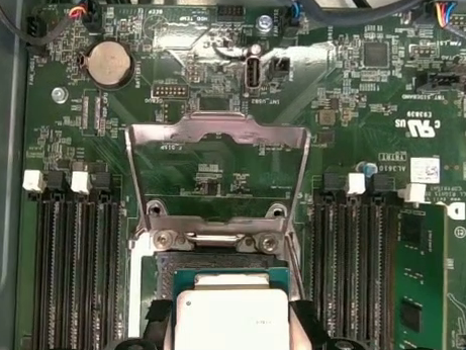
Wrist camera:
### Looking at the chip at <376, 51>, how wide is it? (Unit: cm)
About 1cm across.

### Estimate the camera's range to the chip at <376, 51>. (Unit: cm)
The camera is 18cm from the chip at <376, 51>.

